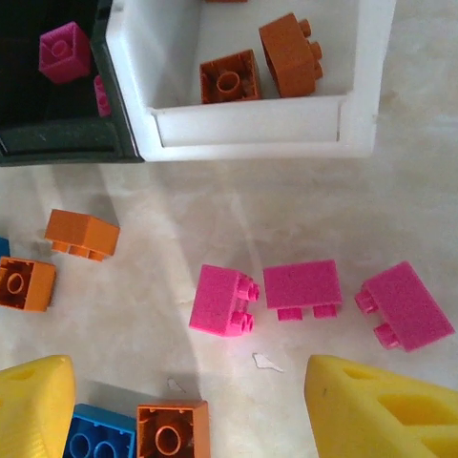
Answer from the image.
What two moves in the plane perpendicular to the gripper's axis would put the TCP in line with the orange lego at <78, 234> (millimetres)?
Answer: 63 mm to the left; 23 mm down
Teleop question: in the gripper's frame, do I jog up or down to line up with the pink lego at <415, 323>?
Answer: down
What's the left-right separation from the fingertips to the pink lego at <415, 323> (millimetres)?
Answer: 89 mm to the right
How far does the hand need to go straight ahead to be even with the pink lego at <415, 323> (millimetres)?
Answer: 47 mm
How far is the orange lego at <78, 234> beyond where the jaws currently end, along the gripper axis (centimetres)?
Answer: 12.7 cm
